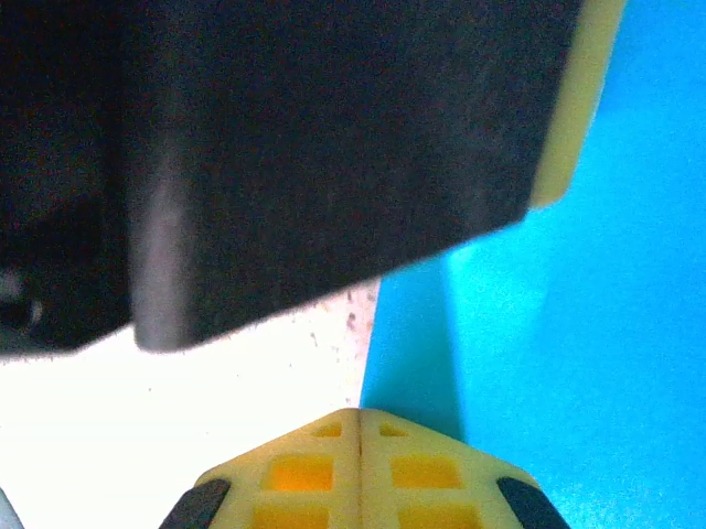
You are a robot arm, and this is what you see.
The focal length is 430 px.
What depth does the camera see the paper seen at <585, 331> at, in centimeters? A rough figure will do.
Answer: 7 cm
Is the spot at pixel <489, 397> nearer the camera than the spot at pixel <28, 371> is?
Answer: yes
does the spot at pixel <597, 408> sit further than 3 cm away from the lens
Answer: yes
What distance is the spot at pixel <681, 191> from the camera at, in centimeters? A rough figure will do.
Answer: 6 cm
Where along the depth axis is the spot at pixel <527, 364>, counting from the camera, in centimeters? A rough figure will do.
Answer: 7 cm
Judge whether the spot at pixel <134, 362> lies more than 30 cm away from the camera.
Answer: no
